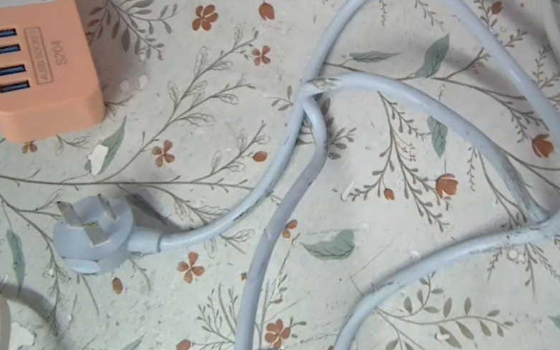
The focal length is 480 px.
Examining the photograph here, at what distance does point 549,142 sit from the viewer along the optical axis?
0.736 ft

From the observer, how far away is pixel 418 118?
0.828ft

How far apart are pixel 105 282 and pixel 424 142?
0.189m

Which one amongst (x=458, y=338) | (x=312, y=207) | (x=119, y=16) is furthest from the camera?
(x=119, y=16)

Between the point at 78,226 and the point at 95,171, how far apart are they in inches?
1.83

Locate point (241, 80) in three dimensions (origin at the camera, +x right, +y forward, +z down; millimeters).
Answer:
(-20, 294, -53)

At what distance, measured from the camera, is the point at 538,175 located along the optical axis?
0.739 feet

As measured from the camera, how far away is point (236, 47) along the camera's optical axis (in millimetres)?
298

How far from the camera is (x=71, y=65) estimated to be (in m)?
0.294

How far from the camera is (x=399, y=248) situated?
24.8 cm

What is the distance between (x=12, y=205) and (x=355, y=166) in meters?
0.205

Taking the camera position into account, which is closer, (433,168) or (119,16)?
(433,168)

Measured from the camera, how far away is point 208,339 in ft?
0.915

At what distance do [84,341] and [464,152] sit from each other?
0.224 m

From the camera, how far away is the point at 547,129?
0.740 ft

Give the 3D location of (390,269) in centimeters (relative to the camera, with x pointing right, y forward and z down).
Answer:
(5.8, 24.8, 4.5)

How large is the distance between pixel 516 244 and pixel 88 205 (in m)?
0.222

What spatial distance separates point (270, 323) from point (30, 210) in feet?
0.520

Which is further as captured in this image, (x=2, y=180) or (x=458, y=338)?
(x=2, y=180)

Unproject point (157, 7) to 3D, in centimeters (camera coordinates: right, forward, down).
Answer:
(-7.2, 32.1, -10.0)

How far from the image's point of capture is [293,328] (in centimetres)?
26.3

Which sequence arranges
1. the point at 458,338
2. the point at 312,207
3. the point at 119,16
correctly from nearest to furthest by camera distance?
the point at 458,338 → the point at 312,207 → the point at 119,16
